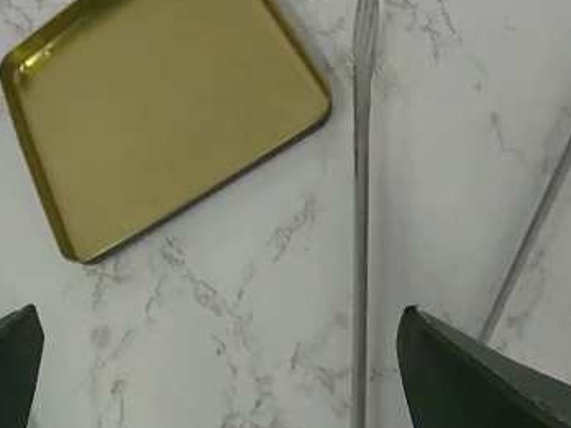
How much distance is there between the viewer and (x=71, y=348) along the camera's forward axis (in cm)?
35.0

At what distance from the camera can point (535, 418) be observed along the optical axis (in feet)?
0.29

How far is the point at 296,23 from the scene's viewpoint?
37.9 centimetres

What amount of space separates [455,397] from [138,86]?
1.064 ft

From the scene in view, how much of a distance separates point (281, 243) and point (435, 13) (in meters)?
0.15

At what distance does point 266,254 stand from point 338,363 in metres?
0.07

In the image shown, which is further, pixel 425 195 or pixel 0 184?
pixel 0 184

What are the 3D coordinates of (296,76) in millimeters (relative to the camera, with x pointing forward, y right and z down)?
(365, 5, -77)

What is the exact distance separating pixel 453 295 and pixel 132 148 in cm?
20.1

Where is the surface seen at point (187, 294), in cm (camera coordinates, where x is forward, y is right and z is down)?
(34.2, -5.3, 4.3)

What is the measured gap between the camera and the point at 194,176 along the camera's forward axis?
362mm

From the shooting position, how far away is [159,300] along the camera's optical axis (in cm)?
34.5

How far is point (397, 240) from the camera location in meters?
0.32

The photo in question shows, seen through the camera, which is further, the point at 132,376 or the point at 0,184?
the point at 0,184

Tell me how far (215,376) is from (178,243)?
7.7 cm

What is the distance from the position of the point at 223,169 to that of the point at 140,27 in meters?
0.12

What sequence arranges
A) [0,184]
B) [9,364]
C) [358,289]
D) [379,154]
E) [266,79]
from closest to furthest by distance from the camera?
[9,364]
[358,289]
[379,154]
[266,79]
[0,184]

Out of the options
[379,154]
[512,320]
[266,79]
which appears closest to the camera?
[512,320]

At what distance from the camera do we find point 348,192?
33.6 centimetres

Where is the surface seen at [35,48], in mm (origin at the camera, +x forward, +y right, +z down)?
(423, -169, -112)

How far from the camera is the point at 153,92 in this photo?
15.35 inches

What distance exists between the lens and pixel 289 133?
355mm

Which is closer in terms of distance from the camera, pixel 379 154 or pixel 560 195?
pixel 560 195
